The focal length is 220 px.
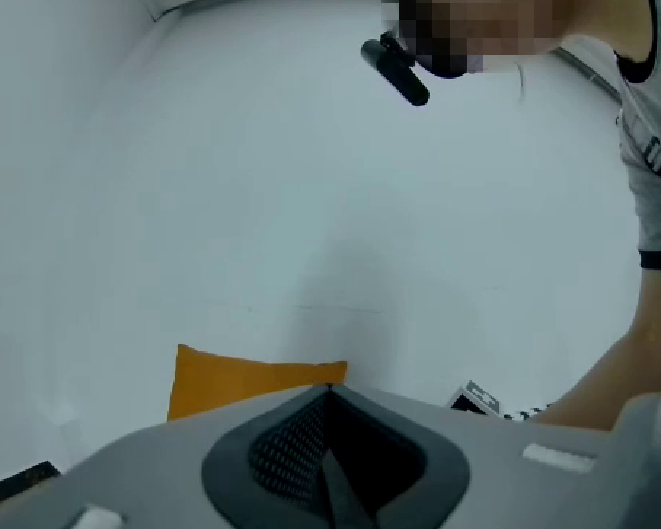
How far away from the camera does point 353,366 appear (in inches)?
19.11

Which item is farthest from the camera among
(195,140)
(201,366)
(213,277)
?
(195,140)

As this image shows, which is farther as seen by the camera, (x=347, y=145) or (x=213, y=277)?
(x=347, y=145)

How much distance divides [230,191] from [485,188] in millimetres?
745

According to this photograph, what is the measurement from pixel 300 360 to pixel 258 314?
152 millimetres

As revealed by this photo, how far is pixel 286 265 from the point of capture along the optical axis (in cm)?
53.4

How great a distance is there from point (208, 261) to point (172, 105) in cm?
66.9

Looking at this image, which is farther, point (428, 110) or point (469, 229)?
point (428, 110)

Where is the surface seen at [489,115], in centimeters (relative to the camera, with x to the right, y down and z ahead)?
(59.1, -56.5, 64.0)

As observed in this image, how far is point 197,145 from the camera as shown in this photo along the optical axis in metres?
0.595

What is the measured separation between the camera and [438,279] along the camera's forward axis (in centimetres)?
52.8

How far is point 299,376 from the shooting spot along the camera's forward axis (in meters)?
0.433

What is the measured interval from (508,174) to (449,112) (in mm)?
287

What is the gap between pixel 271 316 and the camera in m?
0.508

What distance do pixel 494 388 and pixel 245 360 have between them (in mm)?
646

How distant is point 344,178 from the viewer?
0.580 m

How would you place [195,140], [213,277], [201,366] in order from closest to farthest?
[201,366], [213,277], [195,140]

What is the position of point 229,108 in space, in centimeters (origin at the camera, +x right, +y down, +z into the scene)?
(-33.4, -53.2, 62.3)

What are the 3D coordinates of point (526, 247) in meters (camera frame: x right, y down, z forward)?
(0.593, -0.064, 0.544)

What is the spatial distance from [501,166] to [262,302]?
2.774 feet

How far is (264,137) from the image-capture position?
1.973 ft

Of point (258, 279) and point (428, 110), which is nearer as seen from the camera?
point (258, 279)

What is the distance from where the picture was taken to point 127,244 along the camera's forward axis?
52.7 cm
